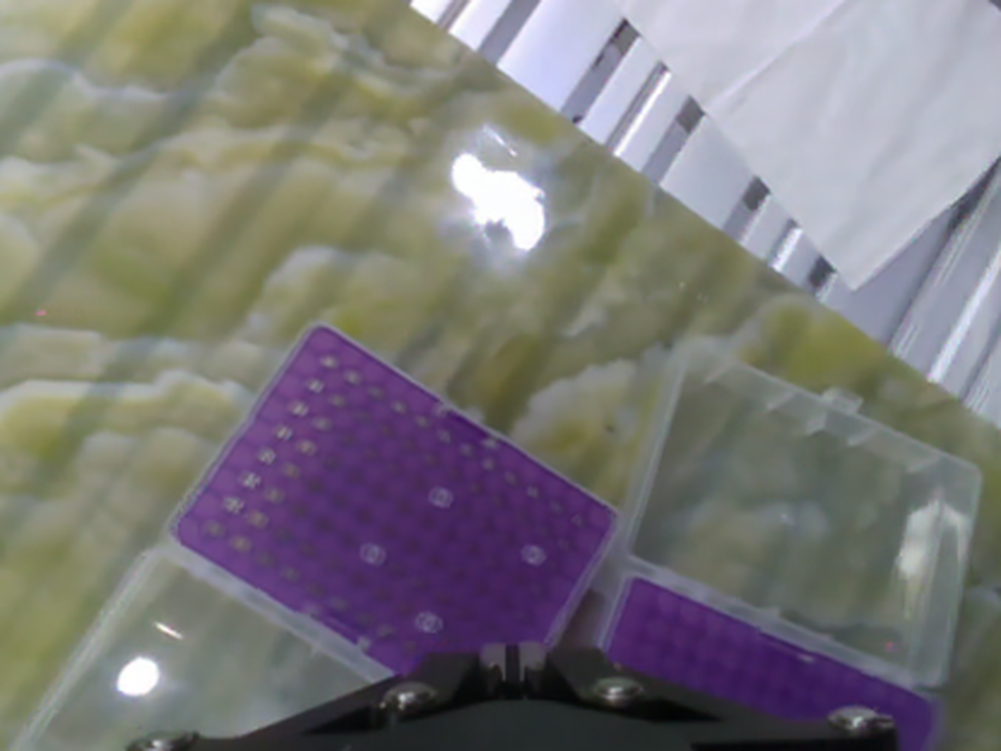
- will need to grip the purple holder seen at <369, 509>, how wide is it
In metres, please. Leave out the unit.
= 0.078
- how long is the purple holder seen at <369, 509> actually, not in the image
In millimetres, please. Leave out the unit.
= 119
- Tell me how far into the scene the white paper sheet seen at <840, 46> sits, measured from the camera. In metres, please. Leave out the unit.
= 0.459
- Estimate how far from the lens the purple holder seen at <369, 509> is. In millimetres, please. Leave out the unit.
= 346
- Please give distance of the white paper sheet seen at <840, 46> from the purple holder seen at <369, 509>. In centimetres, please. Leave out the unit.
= 27.9
